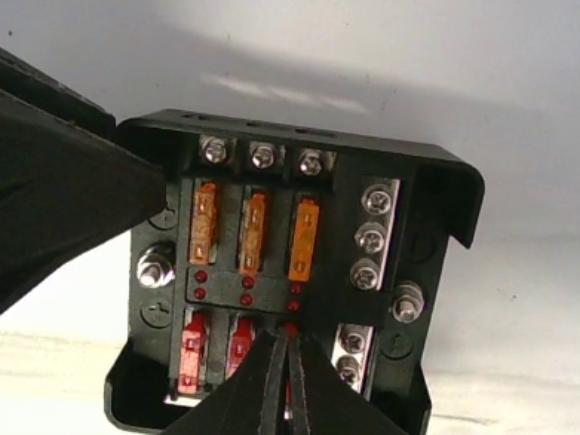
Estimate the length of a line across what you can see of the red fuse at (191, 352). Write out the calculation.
True span ≈ 2.3 cm
Opposite edges: (186, 394), (197, 311)
Span in pixels = √((197 − 186)² + (394 − 311)²) = 84 px
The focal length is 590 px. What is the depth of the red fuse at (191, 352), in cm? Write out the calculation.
Depth = focal length × true span ÷ span in pixels = 590 × 2.3 ÷ 84 = 16.2 cm
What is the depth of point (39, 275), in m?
0.12
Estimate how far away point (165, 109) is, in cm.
15.6
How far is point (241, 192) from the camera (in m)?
0.14
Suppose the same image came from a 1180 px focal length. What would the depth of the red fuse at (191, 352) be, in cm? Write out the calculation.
Depth = focal length × true span ÷ span in pixels = 1180 × 2.3 ÷ 84 = 32.3 cm
